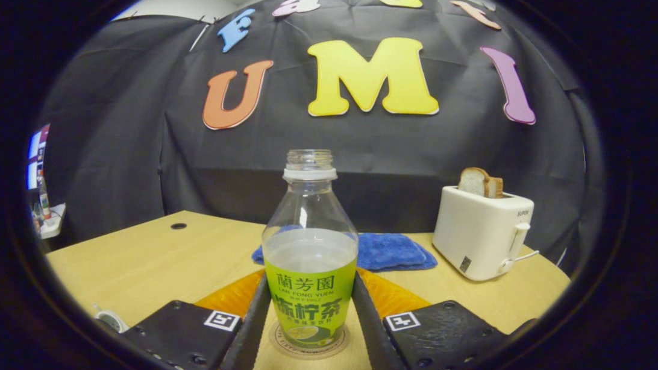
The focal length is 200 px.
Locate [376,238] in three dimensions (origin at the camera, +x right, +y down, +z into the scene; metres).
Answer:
(0.107, 0.134, 0.408)

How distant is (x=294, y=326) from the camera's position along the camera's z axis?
0.10 metres

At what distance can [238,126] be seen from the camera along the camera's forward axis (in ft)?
1.92

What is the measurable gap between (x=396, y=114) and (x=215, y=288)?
1.868 feet

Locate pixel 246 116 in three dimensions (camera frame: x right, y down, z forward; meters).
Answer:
(-0.275, -0.267, 0.574)

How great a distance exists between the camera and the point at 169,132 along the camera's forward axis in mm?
689

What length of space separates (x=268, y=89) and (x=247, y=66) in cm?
20.6

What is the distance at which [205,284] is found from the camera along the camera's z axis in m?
0.23

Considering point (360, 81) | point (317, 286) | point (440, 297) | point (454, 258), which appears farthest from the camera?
point (360, 81)

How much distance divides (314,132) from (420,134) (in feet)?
0.92

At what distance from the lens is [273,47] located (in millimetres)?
539

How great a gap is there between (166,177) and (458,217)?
1.14 m

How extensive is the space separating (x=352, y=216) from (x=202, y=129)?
692mm

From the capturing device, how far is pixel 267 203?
1.875 ft

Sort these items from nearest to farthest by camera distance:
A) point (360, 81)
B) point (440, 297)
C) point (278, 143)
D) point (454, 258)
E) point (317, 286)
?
point (317, 286)
point (440, 297)
point (454, 258)
point (360, 81)
point (278, 143)

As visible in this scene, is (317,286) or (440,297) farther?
(440,297)

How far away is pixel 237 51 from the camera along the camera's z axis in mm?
595

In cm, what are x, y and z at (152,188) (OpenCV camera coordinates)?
(-88.1, 2.3, 66.0)

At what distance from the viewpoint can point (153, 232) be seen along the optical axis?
37.6cm

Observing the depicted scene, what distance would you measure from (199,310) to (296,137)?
1.705 ft

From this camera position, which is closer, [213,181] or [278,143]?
[278,143]

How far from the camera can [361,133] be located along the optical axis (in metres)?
0.47

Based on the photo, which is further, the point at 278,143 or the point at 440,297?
the point at 278,143
